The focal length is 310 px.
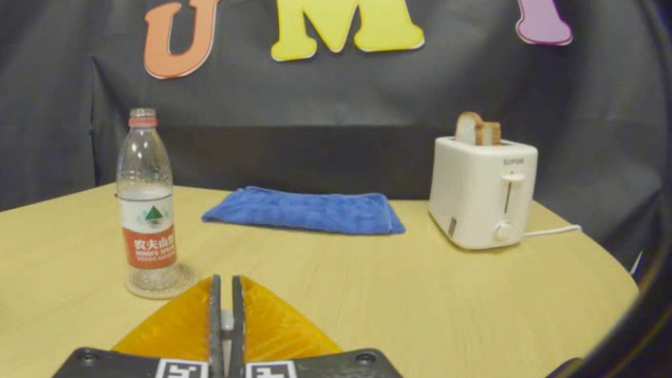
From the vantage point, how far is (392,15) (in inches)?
21.61

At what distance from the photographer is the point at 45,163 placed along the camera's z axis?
676 mm

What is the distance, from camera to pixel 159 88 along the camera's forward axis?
73.4 cm

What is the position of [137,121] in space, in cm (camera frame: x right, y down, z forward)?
(-18.8, -7.2, 23.8)

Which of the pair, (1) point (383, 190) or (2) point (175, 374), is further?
(1) point (383, 190)

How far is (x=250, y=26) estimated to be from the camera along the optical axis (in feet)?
2.110

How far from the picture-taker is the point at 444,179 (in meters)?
0.518

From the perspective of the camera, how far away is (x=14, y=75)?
50.1cm

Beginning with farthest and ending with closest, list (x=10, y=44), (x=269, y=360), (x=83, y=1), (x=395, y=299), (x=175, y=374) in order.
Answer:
(x=83, y=1) > (x=10, y=44) > (x=395, y=299) > (x=269, y=360) > (x=175, y=374)

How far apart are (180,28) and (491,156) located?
883 millimetres

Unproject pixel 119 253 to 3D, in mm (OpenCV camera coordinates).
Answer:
(-294, 118, 342)

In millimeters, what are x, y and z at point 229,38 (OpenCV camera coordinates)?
(-257, -447, 665)

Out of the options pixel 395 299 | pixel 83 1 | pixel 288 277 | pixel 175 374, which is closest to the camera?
pixel 175 374

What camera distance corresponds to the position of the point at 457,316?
0.277 meters

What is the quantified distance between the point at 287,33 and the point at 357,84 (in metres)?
0.223

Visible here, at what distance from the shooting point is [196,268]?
35.0cm

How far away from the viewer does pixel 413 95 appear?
0.588 meters

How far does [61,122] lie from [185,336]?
1.134 m

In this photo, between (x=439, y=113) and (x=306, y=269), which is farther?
(x=439, y=113)

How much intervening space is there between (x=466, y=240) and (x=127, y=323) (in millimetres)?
436

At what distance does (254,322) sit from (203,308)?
24 mm

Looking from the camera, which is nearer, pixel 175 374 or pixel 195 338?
pixel 175 374

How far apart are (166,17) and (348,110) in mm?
681
